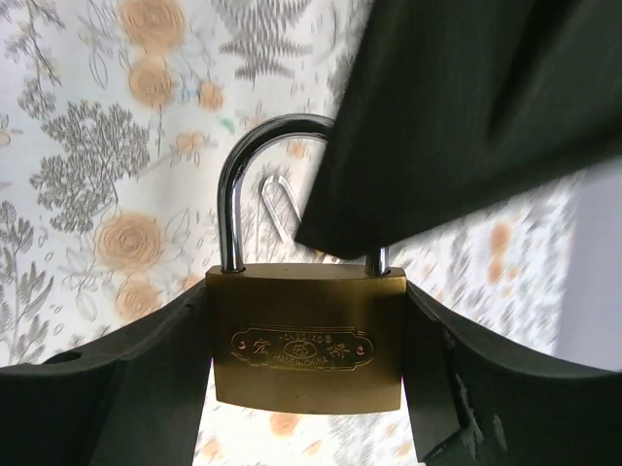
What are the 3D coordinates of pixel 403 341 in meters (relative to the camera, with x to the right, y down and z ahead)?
(0.031, 0.035, 0.127)

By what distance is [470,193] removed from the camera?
0.198 feet

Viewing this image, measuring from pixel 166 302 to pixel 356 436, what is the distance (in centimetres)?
24.6

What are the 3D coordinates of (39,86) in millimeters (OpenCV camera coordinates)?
(-158, -88, 220)

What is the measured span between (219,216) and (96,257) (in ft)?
0.533

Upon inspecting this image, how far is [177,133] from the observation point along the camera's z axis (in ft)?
0.859

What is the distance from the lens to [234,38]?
10.73 inches

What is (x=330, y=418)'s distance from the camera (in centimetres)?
36.8

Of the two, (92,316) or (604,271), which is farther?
(604,271)

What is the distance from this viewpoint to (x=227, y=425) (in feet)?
1.026

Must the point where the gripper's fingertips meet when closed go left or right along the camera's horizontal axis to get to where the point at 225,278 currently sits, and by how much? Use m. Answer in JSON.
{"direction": "left", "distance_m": 0.027}

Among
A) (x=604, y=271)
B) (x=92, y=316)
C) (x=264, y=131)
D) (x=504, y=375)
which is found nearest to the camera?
(x=504, y=375)

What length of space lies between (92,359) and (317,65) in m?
0.292

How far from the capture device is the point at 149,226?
0.856ft

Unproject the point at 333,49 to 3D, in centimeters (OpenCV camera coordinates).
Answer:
(1.9, -15.6, 31.5)

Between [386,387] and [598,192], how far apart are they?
0.587 metres

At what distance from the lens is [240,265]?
13.3 centimetres

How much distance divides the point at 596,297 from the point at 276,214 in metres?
0.518

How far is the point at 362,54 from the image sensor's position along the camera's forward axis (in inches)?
2.26

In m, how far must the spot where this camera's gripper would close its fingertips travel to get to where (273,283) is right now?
0.028

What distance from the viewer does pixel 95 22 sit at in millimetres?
229

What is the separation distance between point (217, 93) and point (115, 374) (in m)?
0.243

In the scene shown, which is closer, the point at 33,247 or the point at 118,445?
the point at 118,445

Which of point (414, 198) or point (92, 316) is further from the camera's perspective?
point (92, 316)

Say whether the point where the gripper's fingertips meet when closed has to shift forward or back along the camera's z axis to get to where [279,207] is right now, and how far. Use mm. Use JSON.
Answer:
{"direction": "forward", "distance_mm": 160}

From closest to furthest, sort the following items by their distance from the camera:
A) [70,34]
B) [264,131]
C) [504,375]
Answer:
1. [504,375]
2. [264,131]
3. [70,34]

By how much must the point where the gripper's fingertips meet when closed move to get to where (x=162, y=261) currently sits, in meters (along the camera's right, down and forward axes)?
(-0.103, -0.002, 0.119)
